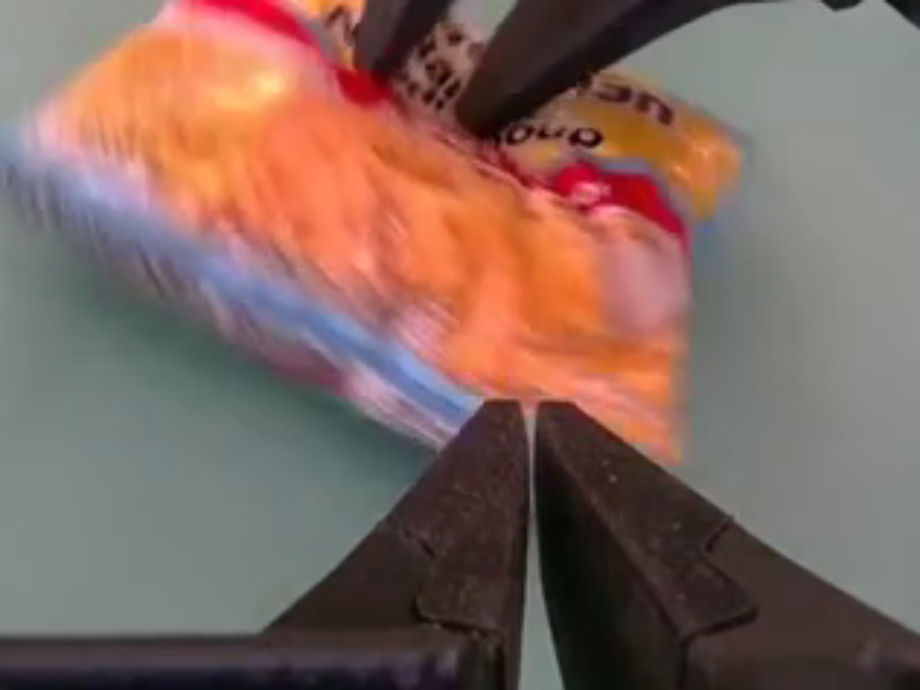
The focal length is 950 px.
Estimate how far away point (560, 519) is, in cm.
8.6
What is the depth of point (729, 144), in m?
0.21
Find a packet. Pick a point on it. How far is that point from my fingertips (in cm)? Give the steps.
Where the fingertips would meet: at (532, 442), depth ≈ 11.0 cm
Packet: at (441, 269), depth ≈ 15.8 cm
Forward = object depth - fingertip depth = 15.8 - 11.0 = 4.8 cm
Right of the fingertips ≈ -1.1 cm
Down from the fingertips ≈ -2.0 cm
Distance = √(forward² + right² + down²) = √(4.8² + (-1.1)² + (-2.0)²) = 5.3 cm
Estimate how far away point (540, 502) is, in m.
0.09
